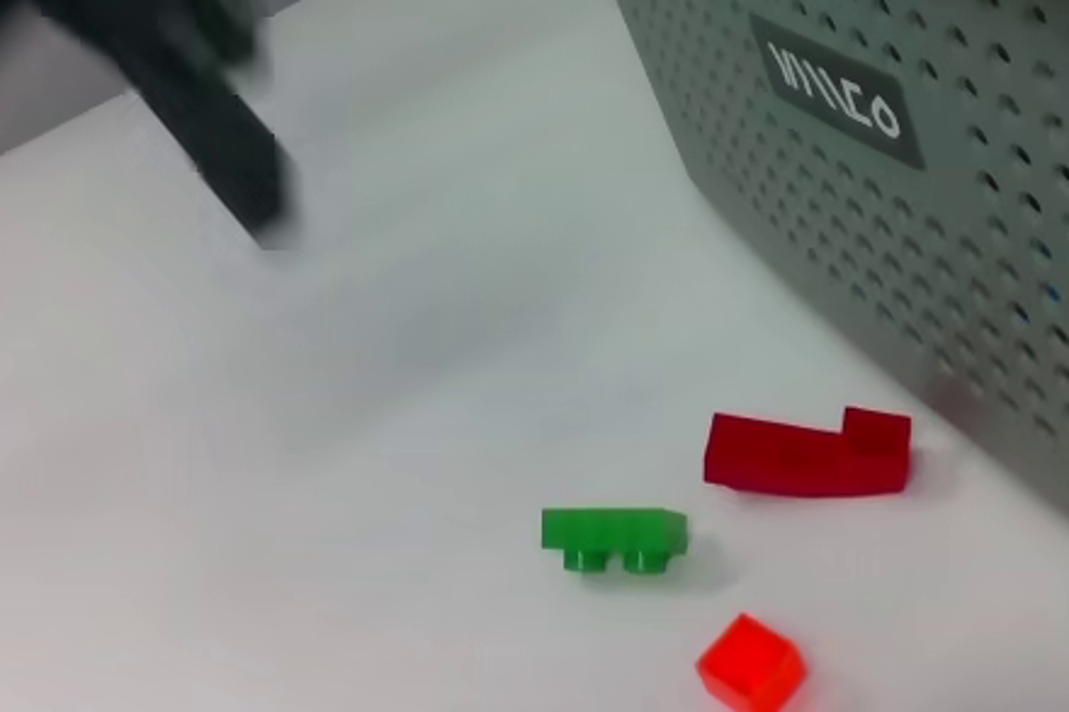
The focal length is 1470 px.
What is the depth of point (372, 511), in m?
0.397
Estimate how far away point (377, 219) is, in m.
0.516
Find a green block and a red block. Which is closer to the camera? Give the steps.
Green block: at (647, 535), depth ≈ 33.9 cm
Red block: at (749, 669), depth ≈ 30.3 cm
Compare the depths: 30.3 < 33.9
Answer: red block
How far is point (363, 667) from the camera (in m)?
0.355
